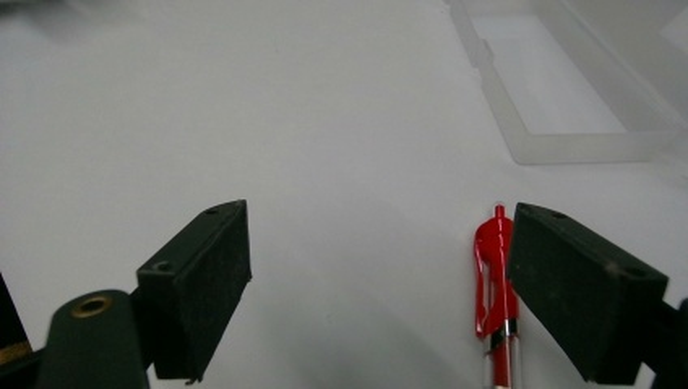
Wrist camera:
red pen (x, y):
(495,284)
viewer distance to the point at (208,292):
7 centimeters
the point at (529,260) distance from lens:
9 centimeters
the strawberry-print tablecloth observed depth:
Strawberry-print tablecloth not found
